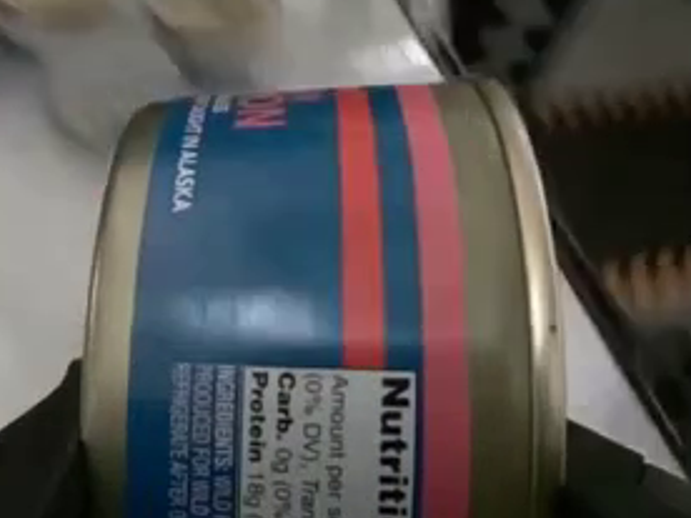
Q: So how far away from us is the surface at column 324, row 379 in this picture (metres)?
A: around 0.074 meters
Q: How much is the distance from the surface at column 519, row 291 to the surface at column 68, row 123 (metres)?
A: around 0.456 meters
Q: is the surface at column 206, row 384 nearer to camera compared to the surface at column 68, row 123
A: yes
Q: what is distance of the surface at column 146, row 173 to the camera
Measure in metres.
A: around 0.086 meters
